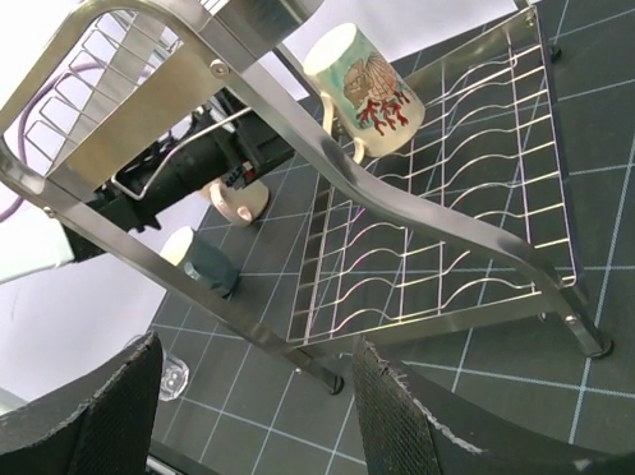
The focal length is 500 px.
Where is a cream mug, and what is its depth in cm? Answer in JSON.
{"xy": [360, 90], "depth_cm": 56.2}
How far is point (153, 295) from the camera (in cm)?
102.6
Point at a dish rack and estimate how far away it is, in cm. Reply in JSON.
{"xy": [142, 52], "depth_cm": 47.1}
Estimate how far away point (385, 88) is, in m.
0.568
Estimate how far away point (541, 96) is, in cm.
54.8
